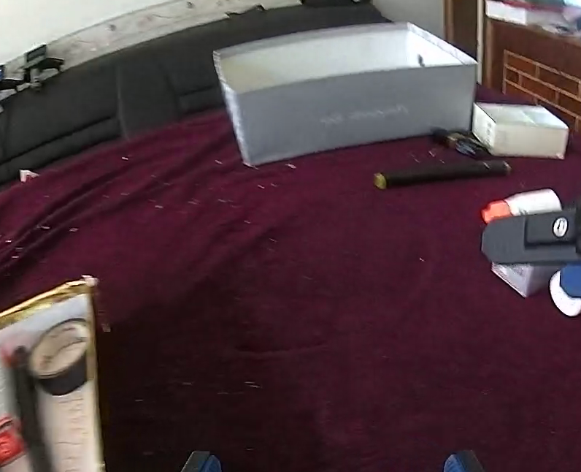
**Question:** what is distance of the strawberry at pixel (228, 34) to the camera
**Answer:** Can't see any strawberry

**Question:** How far off is the spot at (532, 55) from whoever took this picture?
**Answer:** 1.150 m

**Question:** Which one is closer up, the spot at (91, 58) or the spot at (255, 220)?
**Answer:** The spot at (255, 220)

